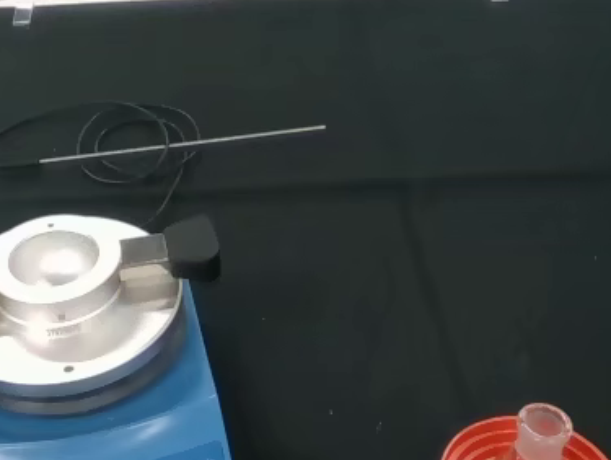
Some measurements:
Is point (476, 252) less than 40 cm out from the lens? No
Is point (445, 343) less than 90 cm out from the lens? Yes
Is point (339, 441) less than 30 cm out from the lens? No
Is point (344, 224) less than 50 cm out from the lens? No
